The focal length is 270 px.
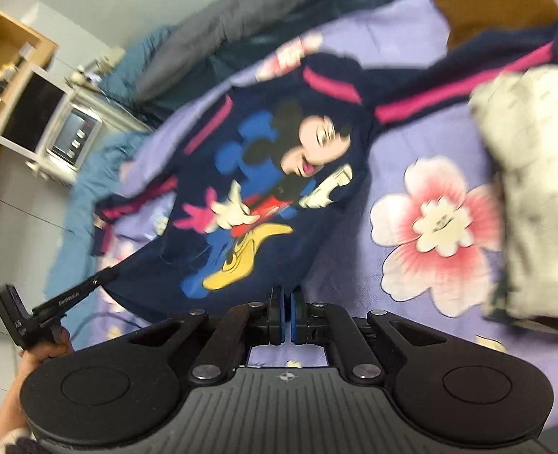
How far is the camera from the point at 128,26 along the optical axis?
1394 mm

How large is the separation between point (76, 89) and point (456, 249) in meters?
1.25

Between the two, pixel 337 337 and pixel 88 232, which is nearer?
pixel 337 337

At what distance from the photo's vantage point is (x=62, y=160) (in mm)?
802

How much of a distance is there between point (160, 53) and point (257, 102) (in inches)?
47.67

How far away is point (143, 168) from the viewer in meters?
0.63

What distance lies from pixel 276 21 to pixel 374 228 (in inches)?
30.41

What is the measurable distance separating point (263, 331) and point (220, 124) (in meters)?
0.47

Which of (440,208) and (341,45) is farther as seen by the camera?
(341,45)

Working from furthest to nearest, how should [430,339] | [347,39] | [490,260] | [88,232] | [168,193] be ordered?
1. [88,232]
2. [168,193]
3. [347,39]
4. [490,260]
5. [430,339]

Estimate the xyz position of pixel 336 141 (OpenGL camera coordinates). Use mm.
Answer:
(74, 110, -331)

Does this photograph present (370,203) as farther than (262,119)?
No

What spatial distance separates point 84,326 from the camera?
1.619ft

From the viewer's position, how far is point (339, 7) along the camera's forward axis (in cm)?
57.5

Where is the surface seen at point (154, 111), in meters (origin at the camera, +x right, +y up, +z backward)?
(-0.675, 0.618, -1.260)

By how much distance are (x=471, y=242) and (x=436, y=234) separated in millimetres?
37

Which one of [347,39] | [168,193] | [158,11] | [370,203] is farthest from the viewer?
[158,11]

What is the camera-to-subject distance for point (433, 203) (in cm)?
24.4

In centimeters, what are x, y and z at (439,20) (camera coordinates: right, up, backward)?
(25.7, 33.4, -28.2)

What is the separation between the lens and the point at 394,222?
0.862ft

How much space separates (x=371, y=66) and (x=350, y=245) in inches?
10.98

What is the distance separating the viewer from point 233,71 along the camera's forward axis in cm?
94.6

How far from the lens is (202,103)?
589 millimetres
